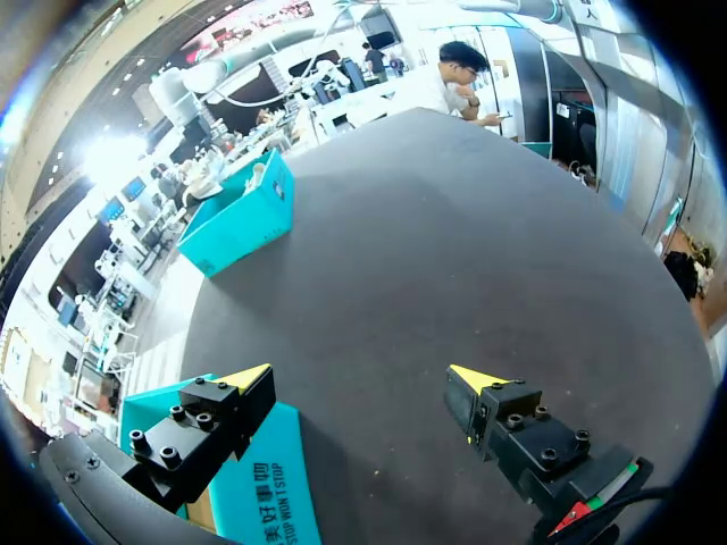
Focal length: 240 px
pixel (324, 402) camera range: 272 mm
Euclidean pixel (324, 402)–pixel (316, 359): 65 mm
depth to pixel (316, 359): 317 mm
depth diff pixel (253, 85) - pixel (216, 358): 3640 mm
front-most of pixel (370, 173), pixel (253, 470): pixel (253, 470)
